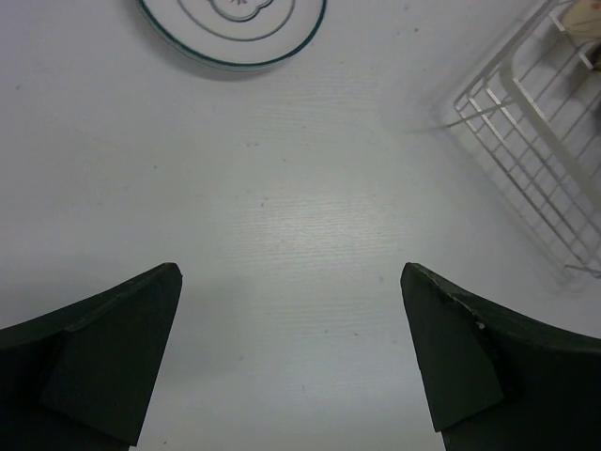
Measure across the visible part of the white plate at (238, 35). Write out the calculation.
Physical size: about 13.7 cm
Edges: (162, 35), (314, 35)
Size in the image = 314 - 162 = 152 px
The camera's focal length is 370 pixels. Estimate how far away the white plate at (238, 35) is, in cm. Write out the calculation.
Distance = focal length * physical size / size in the image = 370 * 13.7 / 152 = 33.3 cm
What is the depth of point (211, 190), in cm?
32.9
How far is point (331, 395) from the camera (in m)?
0.348
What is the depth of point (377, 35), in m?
0.388
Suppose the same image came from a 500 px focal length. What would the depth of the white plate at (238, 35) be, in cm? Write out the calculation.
Distance = focal length * physical size / size in the image = 500 * 13.7 / 152 = 45.1 cm
